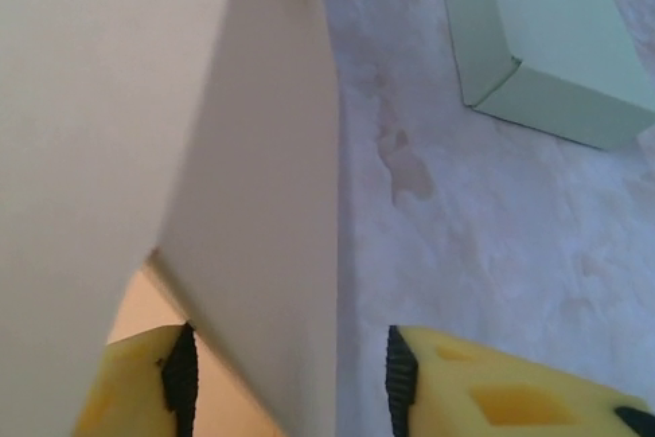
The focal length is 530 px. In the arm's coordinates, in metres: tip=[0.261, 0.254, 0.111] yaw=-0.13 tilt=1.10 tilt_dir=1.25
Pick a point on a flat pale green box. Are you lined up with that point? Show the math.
Flat pale green box: at (553, 41)
Going straight down, the gripper lands at: (184, 430)
Error right in the image: about 0.174 m
Error up in the image: about 0.195 m
Image right, in the arm's axes = (cos(yaw), sin(yaw)) = (cos(-0.13), sin(-0.13)) = (0.992, -0.130)
Image up, in the arm's axes = (-sin(yaw), cos(yaw)) = (0.130, 0.992)
Move = error right * image right + error up * image up = 0.174 * (0.992, -0.130) + 0.195 * (0.130, 0.992) = (0.198, 0.171) m
Target = tip + move = (0.261, 0.254) + (0.198, 0.171) = (0.459, 0.425) m
Length of the move = sqrt(0.198^2 + 0.171^2) = 0.262 m
Lined up (within 0.02 m)? 0.262 >= 0.02, so no
